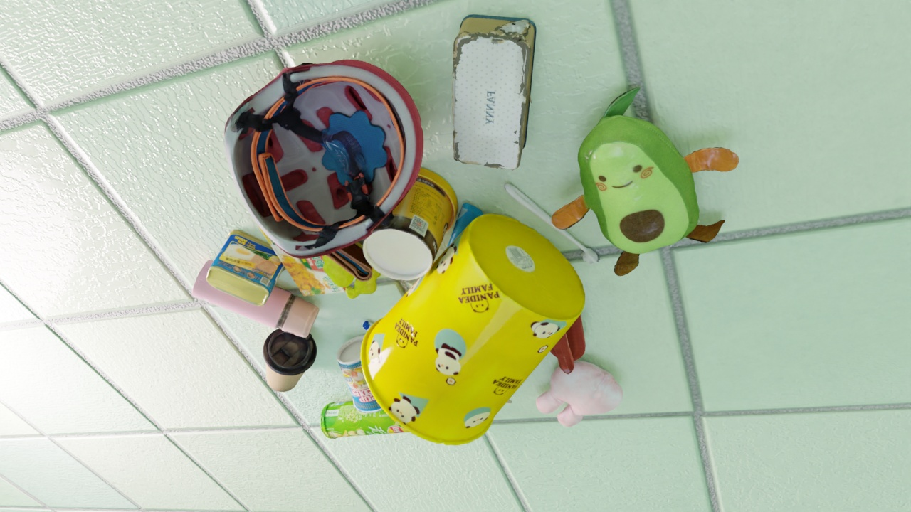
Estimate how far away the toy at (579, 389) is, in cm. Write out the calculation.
Edges: (553, 371), (615, 408)
Physical size across the view ≈ 12.2 cm
Size in pixels = √((615 − 553)² + (408 − 371)²) = 72 px
Focal length ≈ 650 px
Distance from the camera = focal length × physical size / size in pixels = 650 × 12.2 / 72 = 110.1 cm
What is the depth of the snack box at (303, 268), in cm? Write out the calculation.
Edges: (272, 243), (343, 290)
Physical size across the view ≈ 13.2 cm
Size in pixels = √((343 − 272)² + (290 − 243)²) = 85 px
Distance from the camera = focal length × physical size / size in pixels = 650 × 13.2 / 85 = 100.9 cm
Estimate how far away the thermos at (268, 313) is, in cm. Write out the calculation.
Edges: (196, 276), (314, 322)
Physical size across the view ≈ 21.2 cm
Size in pixels = √((314 − 196)² + (322 − 276)²) = 127 px
Distance from the camera = focal length × physical size / size in pixels = 650 × 21.2 / 127 = 108.5 cm
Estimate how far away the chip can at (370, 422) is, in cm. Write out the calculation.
Edges: (320, 428), (396, 422)
Physical size across the view ≈ 14.5 cm
Size in pixels = √((396 − 320)² + (428 − 422)²) = 76 px
Distance from the camera = focal length × physical size / size in pixels = 650 × 14.5 / 76 = 124.0 cm
